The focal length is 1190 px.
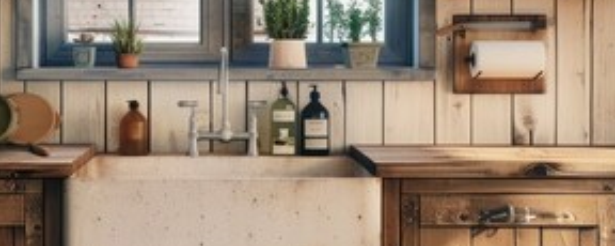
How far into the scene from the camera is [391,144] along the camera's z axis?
3.55 metres

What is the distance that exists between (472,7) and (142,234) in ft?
4.27

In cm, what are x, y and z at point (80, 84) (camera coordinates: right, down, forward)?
(-68, -11, 349)

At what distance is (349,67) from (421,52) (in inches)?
8.6

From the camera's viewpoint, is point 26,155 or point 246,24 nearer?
point 26,155

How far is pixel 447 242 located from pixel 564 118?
2.74 feet

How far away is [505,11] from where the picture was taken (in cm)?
356

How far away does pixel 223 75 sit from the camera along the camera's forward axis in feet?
11.3

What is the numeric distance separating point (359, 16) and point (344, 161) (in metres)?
0.45

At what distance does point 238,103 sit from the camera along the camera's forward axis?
3.54 m

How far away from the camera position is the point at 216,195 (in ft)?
9.31

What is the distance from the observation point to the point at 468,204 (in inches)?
115

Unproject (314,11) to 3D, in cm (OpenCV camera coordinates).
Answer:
(2, -34, 367)

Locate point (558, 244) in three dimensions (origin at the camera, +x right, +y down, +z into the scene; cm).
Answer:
(62, 30, 296)

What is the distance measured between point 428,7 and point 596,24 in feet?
1.67

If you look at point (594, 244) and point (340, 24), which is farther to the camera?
point (340, 24)

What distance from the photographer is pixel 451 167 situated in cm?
289

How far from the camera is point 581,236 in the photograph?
2.97m

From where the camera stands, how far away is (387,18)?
3.69 meters

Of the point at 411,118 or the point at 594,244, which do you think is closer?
the point at 594,244

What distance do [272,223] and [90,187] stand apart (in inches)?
17.5
